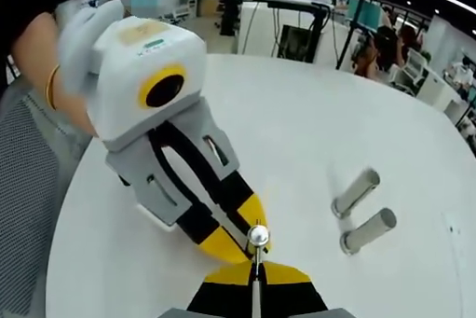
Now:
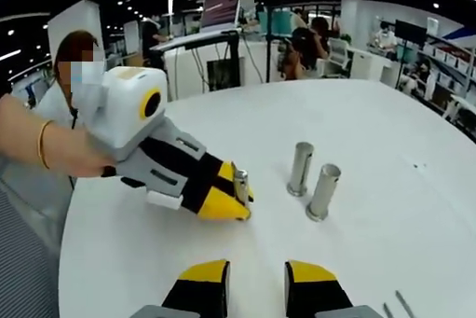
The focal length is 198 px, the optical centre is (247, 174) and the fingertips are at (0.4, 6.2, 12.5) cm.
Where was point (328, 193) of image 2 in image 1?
[373, 236]
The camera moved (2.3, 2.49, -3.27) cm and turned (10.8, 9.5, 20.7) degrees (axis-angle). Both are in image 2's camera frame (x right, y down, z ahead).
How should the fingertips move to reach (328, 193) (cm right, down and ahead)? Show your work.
Same point in image 1: (373, 236)
Lens distortion: noticeable, but triangulation still works here
Without the rotation = (373, 236) rotated by (-10.8, -9.5, -20.7) degrees = (356, 228)
Disparity in y = 228 − 193 = 35 px
Pixels from centre = 228 − 174 = 54 px
Depth = (focal length × move down − pixels from centre × move ahead) ÷ disparity = (198 × 2.49 − 54 × (-3.27)) ÷ 35 = (493.02 − (-176.58)) ÷ 35 = 669.6 ÷ 35 = 19.1 cm
Right of the camera ≈ 8.4 cm
Down from the camera ≈ 2.0 cm
From the fingertips = (right, down, depth) − fingertips = (8.4, 2.0, 19.1) − (0.4, 6.2, 12.5) = (8.0, -4.2, 6.6) cm
If I closed now, would that point be between the fingertips? no
